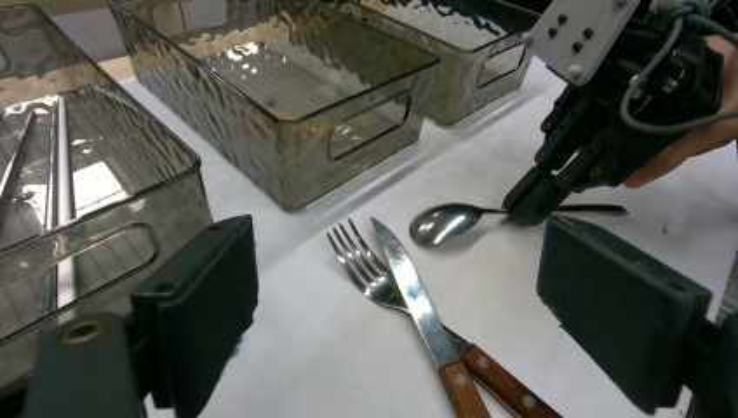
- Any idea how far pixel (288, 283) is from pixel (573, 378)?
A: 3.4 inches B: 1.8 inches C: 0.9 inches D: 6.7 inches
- D
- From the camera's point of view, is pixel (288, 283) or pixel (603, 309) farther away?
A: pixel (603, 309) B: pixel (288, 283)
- B
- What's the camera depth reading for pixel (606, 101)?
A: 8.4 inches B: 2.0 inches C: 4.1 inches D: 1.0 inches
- A
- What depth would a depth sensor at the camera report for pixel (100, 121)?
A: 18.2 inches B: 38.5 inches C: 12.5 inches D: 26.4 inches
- C
